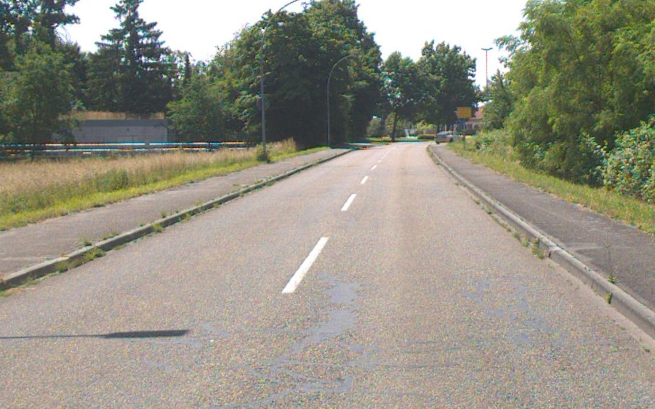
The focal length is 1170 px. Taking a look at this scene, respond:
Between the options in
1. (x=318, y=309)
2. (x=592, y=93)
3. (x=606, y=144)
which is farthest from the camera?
(x=592, y=93)

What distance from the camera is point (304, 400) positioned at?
22.5 feet

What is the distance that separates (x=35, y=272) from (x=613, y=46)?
26145 millimetres

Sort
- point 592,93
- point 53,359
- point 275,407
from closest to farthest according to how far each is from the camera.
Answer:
point 275,407
point 53,359
point 592,93

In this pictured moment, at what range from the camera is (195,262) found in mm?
14496

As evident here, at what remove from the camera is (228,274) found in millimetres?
13124

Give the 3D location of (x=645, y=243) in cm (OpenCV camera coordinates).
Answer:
(406, 48, 1479)

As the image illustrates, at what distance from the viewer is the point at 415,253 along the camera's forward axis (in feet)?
49.2

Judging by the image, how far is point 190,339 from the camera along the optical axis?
894 centimetres

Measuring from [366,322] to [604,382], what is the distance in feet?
9.15

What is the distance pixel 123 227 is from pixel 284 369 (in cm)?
1200

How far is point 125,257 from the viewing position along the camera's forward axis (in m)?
15.7

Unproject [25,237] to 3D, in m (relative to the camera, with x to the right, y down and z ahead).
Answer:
(-4.39, 0.44, 17.67)

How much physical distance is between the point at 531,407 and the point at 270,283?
18.8 ft

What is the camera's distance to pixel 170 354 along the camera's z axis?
8.35 m

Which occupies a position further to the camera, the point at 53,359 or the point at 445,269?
the point at 445,269

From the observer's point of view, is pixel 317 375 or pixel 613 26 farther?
pixel 613 26

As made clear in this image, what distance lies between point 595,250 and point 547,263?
29.7 inches

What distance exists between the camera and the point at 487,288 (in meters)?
11.5

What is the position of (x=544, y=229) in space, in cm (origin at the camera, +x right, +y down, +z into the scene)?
(322, 36, 1730)

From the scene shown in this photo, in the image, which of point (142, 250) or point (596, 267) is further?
point (142, 250)

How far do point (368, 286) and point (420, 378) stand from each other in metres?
4.18

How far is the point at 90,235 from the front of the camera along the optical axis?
58.6 ft
